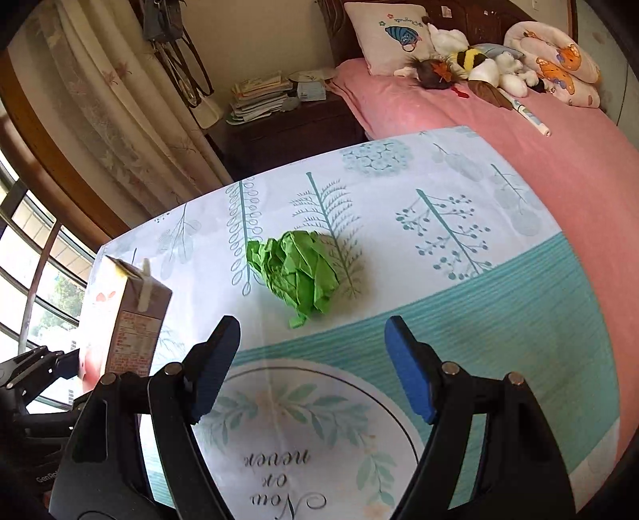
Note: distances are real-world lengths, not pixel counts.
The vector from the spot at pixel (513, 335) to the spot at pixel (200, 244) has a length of 31.1 centimeters.
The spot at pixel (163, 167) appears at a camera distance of 63.4 centimeters.
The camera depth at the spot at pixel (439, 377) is 6.8 centimeters.
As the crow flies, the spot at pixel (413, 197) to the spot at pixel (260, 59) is 107.9 centimeters.
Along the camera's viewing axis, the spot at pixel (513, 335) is 13.1 centimeters out.
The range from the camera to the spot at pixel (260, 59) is 84.7 centimeters.
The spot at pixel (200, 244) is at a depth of 25.4 centimeters.
